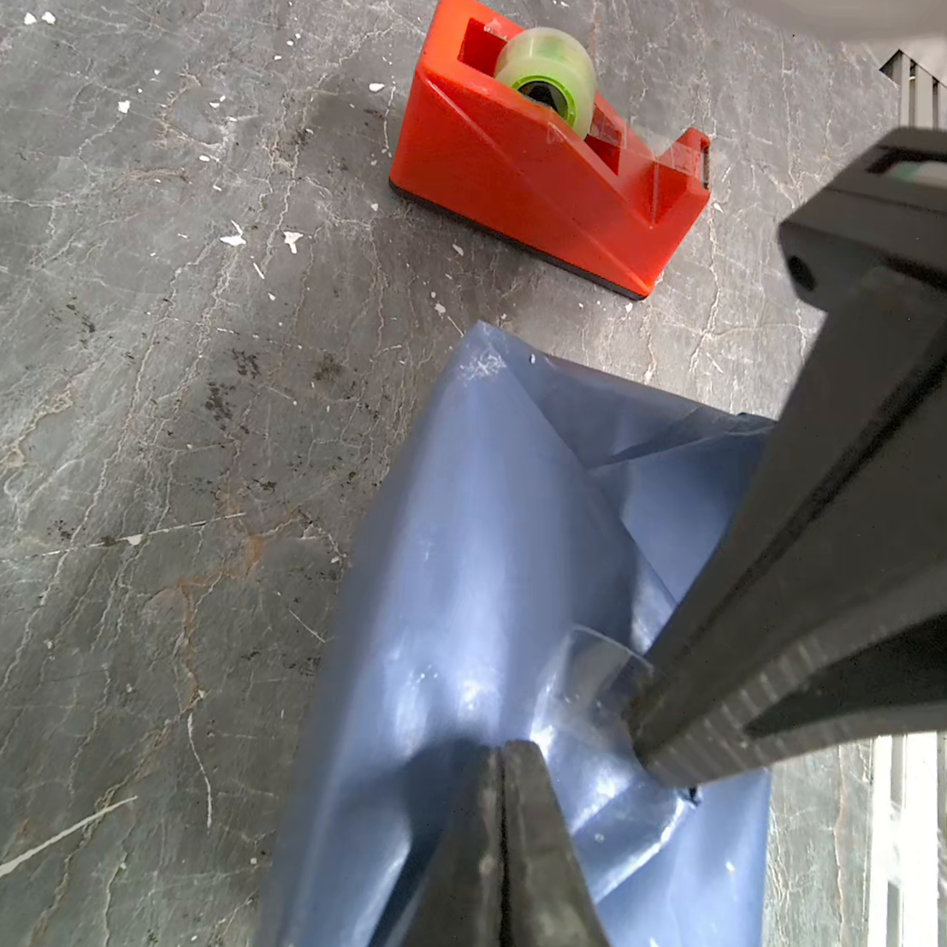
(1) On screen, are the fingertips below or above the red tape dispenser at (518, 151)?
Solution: below
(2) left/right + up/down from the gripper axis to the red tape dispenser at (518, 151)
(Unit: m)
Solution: 0.008 right, 0.088 up
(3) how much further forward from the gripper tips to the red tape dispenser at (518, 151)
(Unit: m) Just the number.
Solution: 0.230
